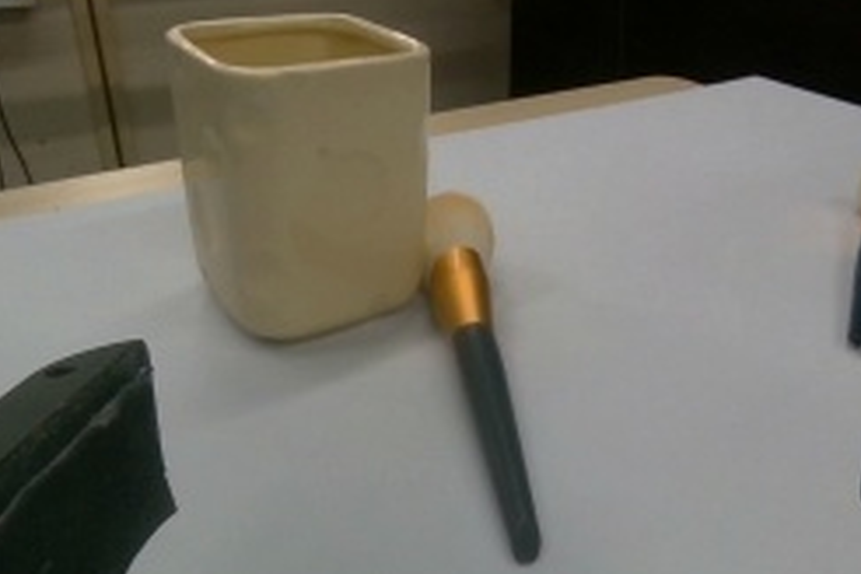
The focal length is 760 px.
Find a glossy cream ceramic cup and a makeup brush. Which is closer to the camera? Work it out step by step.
Glossy cream ceramic cup: at (299, 89), depth: about 24.8 cm
Makeup brush: at (460, 232), depth: about 32.9 cm
Depths: 24.8 < 32.9
Answer: glossy cream ceramic cup
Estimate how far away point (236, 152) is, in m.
0.256
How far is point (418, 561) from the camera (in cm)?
21.6
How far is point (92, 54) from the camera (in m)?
1.358
